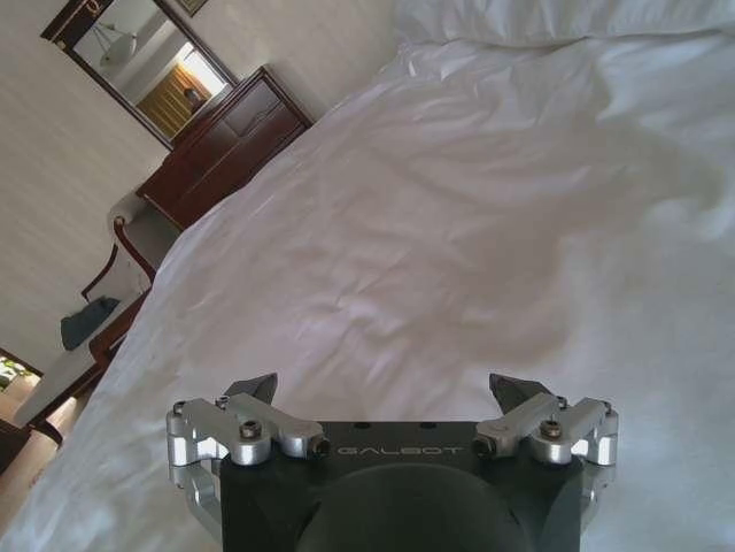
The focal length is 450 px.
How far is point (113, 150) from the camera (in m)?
3.207
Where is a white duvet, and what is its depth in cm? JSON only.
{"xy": [517, 212], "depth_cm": 36.6}
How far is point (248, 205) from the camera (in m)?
1.127
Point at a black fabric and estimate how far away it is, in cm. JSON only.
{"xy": [77, 327], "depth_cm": 341.1}
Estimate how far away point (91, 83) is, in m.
3.002
